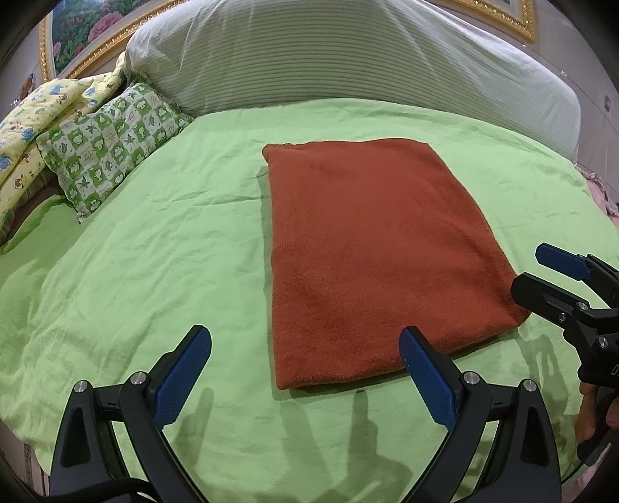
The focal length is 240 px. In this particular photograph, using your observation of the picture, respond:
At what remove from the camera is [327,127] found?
1.357 ft

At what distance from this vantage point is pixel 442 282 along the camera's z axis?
0.176 metres

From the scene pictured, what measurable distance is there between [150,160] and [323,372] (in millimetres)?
526

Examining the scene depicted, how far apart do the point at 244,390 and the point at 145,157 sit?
53.2 centimetres

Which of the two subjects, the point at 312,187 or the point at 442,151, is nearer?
the point at 312,187

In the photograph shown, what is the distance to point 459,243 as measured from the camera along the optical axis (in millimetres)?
197

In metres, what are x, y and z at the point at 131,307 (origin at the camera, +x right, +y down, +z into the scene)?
(-0.185, 0.053, 0.196)

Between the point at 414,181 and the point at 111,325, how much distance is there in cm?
37.3

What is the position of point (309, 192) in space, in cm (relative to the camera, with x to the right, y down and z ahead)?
(0.3, -6.6, 23.3)

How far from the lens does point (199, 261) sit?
0.234m

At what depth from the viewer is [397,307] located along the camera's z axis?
6.45 inches

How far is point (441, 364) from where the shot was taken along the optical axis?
75 mm

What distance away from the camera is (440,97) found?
40.0cm

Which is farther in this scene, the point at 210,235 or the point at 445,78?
the point at 445,78

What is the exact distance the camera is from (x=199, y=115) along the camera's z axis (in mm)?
501

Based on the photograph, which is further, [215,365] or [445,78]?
[445,78]

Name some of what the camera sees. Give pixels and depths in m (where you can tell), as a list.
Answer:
- green checkered pillow (112, 147)
- rust-red folded cloth (371, 255): 0.189 m
- big striped pillow (348, 58): 0.399 m
- yellow quilt (35, 120)
- green bedsheet (154, 263): 0.235 m

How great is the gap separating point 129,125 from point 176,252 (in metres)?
0.412
